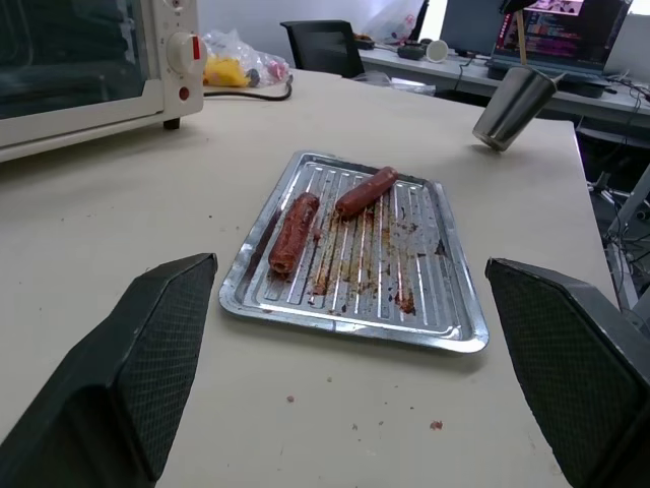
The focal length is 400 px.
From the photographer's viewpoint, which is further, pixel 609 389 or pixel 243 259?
pixel 243 259

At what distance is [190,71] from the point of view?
0.40m

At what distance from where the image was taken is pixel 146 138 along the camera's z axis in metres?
0.41

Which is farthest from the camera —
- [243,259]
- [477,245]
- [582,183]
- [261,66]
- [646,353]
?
[261,66]

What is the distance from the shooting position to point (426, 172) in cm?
41.6

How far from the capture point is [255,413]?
0.16m

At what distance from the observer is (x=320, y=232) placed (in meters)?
0.29

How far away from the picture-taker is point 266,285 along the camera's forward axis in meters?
0.23

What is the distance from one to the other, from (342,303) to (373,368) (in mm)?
48

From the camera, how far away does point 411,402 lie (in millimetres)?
173

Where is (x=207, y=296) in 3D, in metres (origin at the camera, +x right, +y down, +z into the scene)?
(-0.028, 0.012, 0.097)

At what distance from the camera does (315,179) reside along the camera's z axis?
36.4 centimetres

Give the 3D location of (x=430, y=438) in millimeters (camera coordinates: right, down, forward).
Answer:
(43, 77, 159)

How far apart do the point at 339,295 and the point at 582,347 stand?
0.554 feet

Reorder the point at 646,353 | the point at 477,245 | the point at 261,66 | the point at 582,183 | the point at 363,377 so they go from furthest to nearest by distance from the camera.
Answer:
the point at 261,66
the point at 582,183
the point at 477,245
the point at 363,377
the point at 646,353

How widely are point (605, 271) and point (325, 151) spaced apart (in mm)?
276

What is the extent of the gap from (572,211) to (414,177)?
0.15 m

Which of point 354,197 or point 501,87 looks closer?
point 354,197

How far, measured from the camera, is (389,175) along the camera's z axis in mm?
364

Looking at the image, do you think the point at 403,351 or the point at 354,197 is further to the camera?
the point at 354,197

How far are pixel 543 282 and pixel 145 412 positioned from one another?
0.250ft

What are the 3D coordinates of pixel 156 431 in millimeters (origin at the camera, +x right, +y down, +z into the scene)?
(-28, 32, 68)

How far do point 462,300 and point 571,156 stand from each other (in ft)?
1.46
